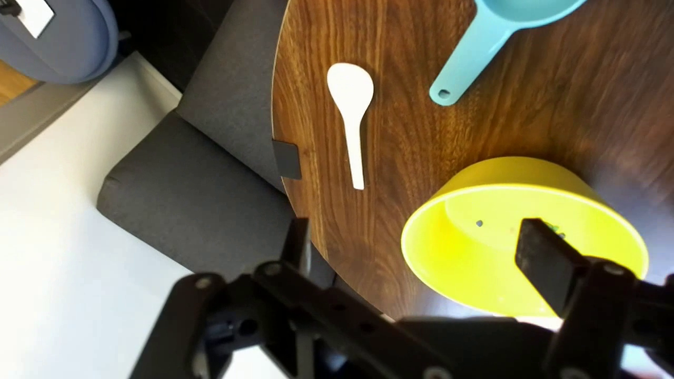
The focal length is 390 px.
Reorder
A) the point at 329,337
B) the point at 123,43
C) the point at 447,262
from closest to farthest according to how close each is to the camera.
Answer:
the point at 329,337
the point at 447,262
the point at 123,43

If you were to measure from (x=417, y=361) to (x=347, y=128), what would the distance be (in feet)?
0.916

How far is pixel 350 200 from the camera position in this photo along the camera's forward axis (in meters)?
0.429

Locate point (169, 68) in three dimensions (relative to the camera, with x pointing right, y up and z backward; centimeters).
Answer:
(-82.4, 59.0, -186.4)

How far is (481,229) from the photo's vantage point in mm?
388

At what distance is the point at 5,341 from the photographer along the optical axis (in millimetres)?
1165

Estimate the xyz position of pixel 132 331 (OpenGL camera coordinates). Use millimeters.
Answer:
(-747, -509, -1394)

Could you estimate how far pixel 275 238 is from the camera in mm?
1504

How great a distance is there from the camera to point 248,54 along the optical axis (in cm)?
119.4

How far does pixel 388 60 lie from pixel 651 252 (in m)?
0.294

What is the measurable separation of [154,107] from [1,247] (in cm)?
82.8

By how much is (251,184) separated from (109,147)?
67.6 centimetres

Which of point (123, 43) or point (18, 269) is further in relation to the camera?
point (123, 43)

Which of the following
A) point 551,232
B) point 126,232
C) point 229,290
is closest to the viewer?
point 229,290

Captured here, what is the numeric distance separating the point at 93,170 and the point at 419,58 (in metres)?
1.689

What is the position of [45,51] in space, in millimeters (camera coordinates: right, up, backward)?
(-1080, 510, -1415)

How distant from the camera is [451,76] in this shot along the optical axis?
0.273 meters

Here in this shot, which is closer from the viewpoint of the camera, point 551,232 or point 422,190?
point 551,232

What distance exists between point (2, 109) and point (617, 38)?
79.59 inches

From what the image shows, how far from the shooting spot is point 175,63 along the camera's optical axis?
72.01 inches

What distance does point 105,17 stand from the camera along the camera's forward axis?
126.1cm

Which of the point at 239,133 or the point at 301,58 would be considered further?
the point at 239,133

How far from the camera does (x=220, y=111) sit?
4.569ft
